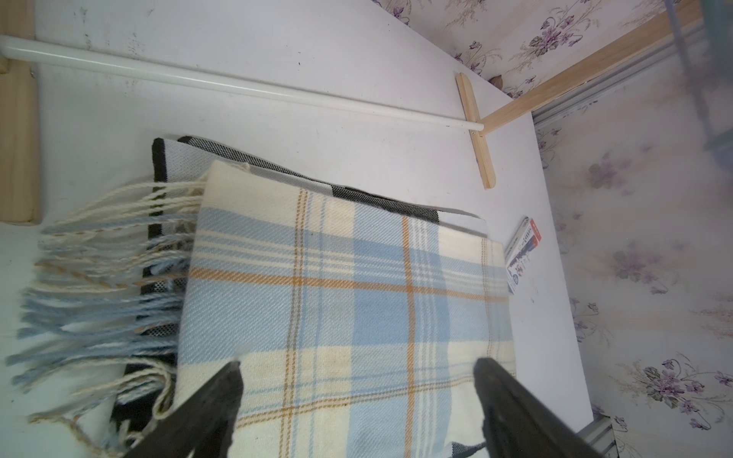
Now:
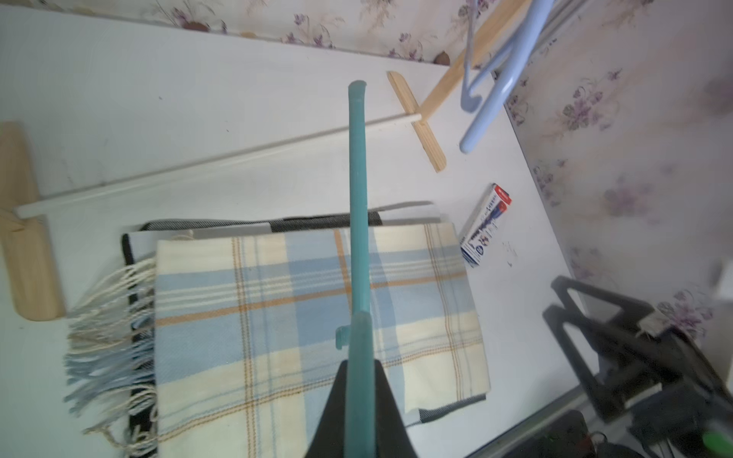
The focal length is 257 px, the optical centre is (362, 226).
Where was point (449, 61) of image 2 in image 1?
[502, 87]
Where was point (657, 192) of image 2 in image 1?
[665, 264]
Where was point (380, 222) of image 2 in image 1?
[439, 223]
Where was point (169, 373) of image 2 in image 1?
[199, 349]
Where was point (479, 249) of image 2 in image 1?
[515, 277]
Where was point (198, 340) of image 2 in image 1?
[240, 310]
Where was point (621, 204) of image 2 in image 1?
[628, 267]
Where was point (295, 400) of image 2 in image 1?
[339, 414]
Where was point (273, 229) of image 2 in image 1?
[337, 194]
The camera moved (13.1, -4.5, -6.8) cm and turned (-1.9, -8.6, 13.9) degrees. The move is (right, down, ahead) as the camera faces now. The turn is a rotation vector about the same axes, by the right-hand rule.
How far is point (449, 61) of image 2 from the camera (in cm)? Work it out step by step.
Match in image 1: (502, 87)
Lens distortion: small, but non-square pixels can throw off triangulation
Depth ≈ 65.3 cm
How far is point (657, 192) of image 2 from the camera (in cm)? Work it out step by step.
Match in image 1: (665, 264)
Lens distortion: small
With the camera's turn undone = (665, 264) rotated by (1.9, 8.6, -13.9) degrees = (777, 167)
Disparity in x = 777 − 657 = 120 px
Pixels from centre = 777 − 362 = 415 px
Depth = (focal length × move right − pixels from centre × move ahead) / disparity = (257 × 13.1 − 415 × (-6.8)) / 120 = (3366.7 − (-2822)) / 120 = 6188.7 / 120 = 51.6 cm
